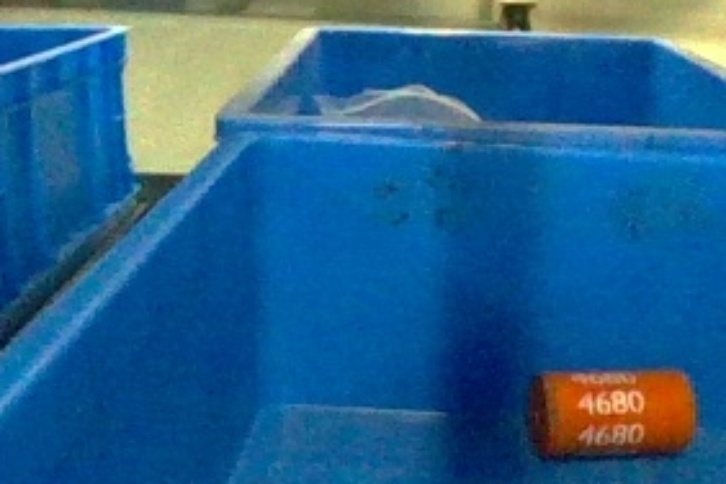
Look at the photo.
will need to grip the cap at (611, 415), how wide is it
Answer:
Somewhere near 4.3 cm.
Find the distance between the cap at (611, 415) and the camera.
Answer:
About 52.7 cm.
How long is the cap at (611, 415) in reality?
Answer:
Approximately 8.5 cm.
